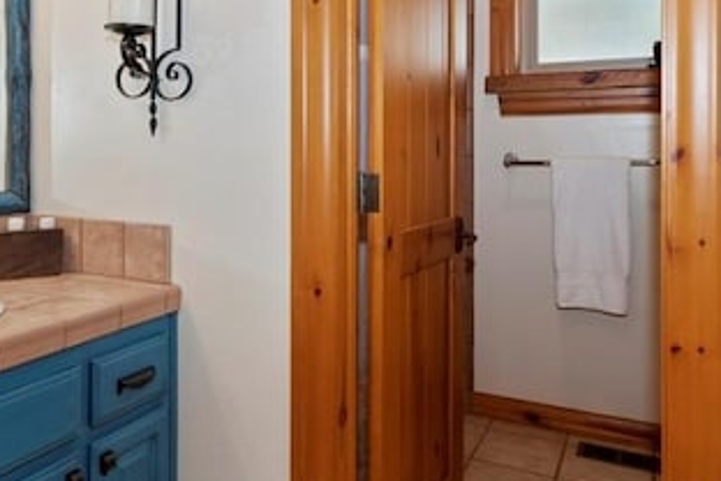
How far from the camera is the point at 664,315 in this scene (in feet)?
4.02

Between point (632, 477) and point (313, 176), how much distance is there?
190 cm

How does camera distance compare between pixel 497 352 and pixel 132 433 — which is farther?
pixel 497 352

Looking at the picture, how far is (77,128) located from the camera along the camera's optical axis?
5.67ft

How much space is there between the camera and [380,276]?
1.53 meters

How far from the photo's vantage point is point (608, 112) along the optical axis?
2690 millimetres

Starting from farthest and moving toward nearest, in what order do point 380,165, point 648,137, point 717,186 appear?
point 648,137, point 380,165, point 717,186

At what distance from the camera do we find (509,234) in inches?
116

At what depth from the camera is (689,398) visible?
121 cm

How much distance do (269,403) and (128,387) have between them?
0.33 m

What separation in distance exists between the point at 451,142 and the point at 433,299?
47 cm

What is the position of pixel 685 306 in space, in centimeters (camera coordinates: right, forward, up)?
(56, 119, -10)

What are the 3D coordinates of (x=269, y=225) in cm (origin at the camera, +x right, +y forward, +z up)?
(-22, 151, 4)

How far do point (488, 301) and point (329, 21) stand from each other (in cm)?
193

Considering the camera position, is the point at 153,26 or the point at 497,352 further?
the point at 497,352

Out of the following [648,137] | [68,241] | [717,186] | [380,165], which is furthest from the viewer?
[648,137]

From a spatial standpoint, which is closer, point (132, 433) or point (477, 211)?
point (132, 433)

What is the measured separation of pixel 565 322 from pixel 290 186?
1.83m

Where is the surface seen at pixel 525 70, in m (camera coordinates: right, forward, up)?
(0.73, 2.86, 0.77)

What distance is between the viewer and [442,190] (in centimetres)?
190

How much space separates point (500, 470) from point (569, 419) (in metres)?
0.48

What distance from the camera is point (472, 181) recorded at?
2.97m

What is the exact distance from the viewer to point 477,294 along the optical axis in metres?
3.04
